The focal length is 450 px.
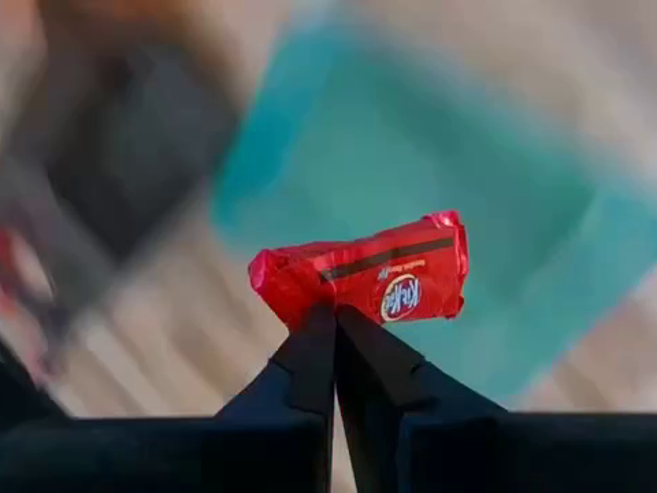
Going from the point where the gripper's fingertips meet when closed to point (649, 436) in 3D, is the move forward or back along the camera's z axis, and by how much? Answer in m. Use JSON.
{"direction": "back", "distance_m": 0.072}

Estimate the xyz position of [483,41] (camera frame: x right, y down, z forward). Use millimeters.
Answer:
(78, -104, 232)

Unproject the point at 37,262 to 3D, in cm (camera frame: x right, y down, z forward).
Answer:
(-25.9, 1.4, 37.5)

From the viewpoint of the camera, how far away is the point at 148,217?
0.32 metres

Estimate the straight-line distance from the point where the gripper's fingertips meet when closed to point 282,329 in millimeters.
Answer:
228

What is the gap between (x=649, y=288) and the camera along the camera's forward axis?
0.25 m

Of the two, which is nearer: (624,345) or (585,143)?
(585,143)

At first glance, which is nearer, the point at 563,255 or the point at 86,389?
the point at 563,255

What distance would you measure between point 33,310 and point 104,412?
0.12 meters

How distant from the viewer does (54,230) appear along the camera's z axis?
0.36m

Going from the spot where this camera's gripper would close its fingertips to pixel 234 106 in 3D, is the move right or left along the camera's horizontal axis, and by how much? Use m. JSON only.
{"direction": "left", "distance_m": 0.062}

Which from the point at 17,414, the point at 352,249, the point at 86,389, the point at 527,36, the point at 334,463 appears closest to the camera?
the point at 352,249

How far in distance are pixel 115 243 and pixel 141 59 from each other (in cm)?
14.2

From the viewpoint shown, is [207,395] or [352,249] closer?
[352,249]

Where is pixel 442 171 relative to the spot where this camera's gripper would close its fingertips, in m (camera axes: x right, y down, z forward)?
(0.062, -0.062, 0.149)

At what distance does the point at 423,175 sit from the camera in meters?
0.26

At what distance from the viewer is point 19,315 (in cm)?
40.8

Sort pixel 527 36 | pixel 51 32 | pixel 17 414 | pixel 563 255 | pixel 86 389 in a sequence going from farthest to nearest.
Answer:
pixel 17 414 > pixel 86 389 > pixel 51 32 > pixel 563 255 > pixel 527 36

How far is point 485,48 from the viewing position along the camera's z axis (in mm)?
233

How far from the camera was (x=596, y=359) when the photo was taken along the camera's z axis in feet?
0.91

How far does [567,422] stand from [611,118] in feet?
0.79

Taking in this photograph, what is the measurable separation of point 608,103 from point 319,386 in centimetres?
23.2

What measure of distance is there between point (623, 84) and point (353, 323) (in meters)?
0.21

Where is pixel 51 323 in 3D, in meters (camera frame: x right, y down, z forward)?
(-0.262, 0.073, 0.399)

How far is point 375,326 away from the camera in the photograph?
9.2 cm

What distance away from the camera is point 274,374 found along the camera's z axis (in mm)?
69

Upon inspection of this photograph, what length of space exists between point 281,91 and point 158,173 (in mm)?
109
